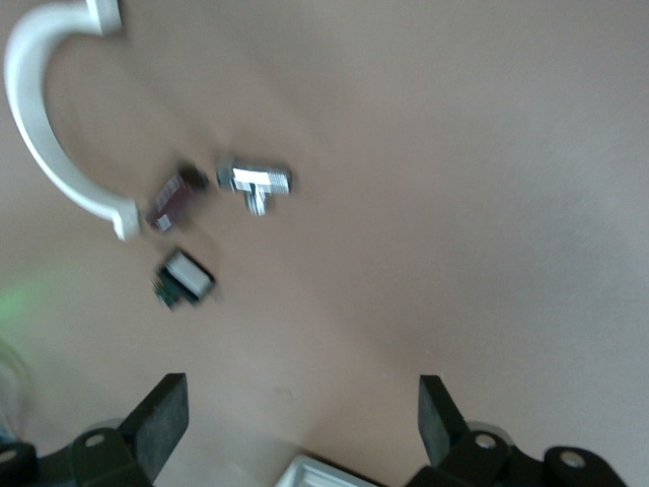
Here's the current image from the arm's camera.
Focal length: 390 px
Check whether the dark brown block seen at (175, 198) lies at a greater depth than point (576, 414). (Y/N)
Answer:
N
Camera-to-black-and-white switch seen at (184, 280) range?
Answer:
That's 367 millimeters.
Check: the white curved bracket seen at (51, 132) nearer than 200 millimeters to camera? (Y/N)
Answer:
N
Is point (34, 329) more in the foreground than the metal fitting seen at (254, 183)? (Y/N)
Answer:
N
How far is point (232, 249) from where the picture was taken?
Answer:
The camera is 370 millimeters from point (232, 249).
